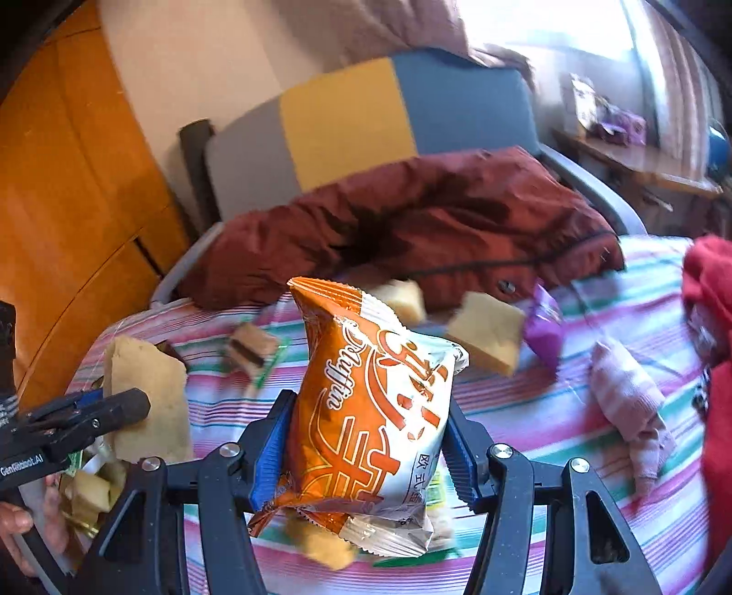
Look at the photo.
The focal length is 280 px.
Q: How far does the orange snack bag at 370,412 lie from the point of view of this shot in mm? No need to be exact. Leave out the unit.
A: 86
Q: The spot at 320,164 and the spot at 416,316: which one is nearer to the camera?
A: spot at 416,316
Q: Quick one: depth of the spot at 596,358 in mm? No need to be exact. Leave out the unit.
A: 168
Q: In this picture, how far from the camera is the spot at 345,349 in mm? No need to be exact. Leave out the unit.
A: 94
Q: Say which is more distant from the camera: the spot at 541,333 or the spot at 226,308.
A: spot at 226,308
